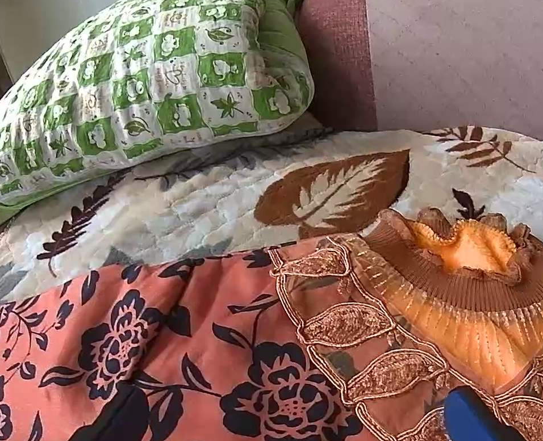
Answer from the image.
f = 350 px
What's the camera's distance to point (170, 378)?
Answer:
174 millimeters
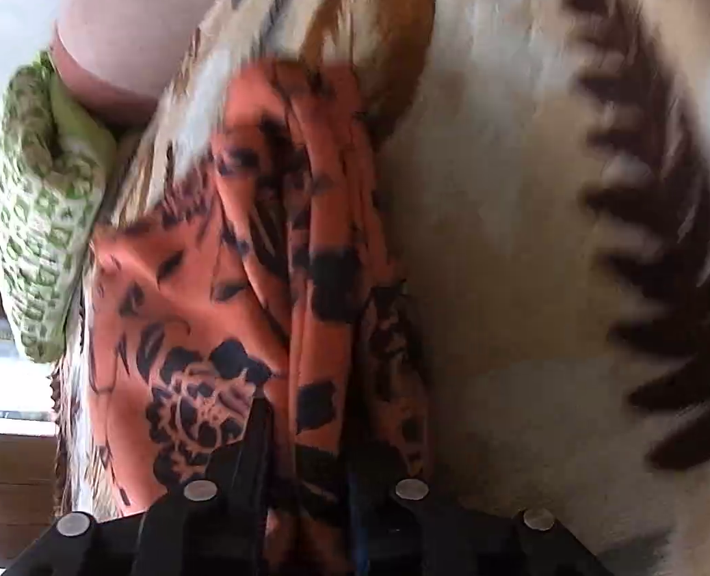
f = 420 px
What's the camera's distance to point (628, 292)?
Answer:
95 millimeters
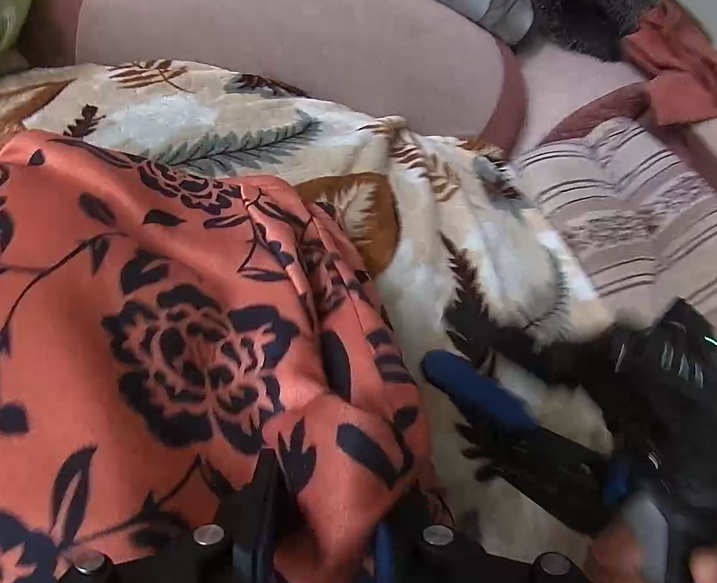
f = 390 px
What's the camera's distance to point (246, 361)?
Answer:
127 millimeters
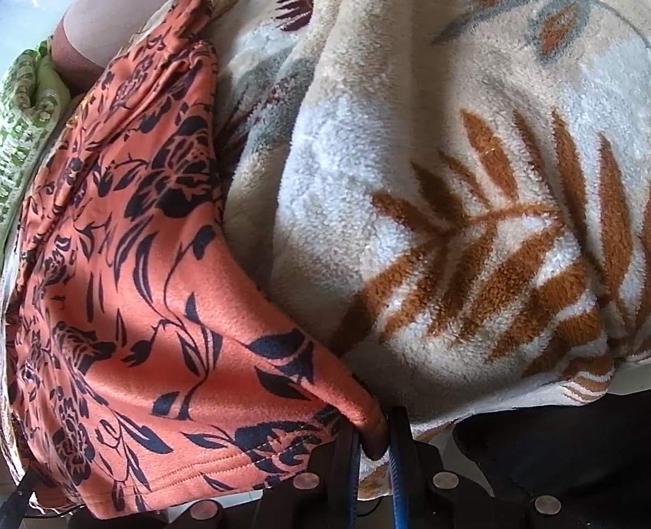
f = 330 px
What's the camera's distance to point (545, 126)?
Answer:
105 millimeters
